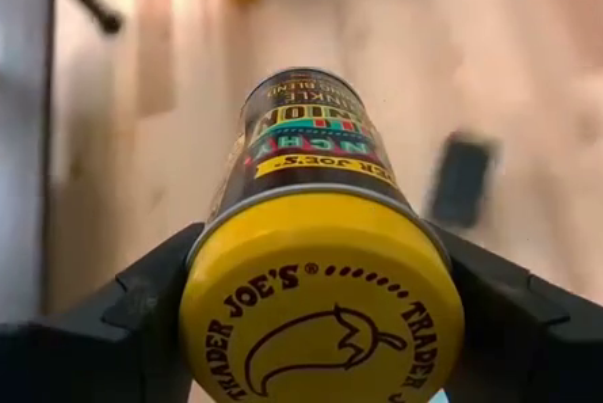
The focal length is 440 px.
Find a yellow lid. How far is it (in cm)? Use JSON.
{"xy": [323, 308], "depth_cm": 6.7}
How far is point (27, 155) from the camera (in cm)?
33.3
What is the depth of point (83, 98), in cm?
48.6
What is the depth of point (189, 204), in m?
0.409
